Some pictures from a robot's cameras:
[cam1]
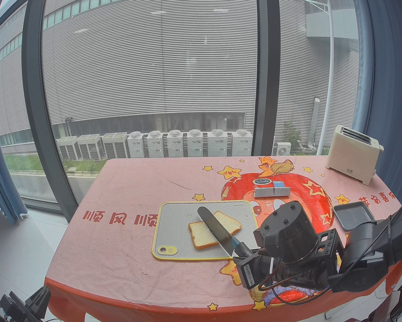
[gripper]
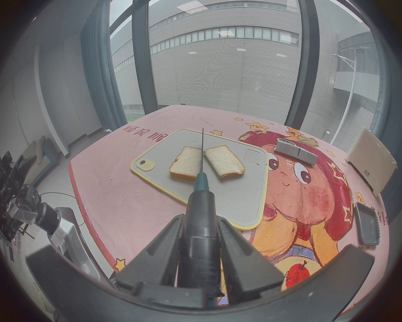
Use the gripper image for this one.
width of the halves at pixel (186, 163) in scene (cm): 4.9
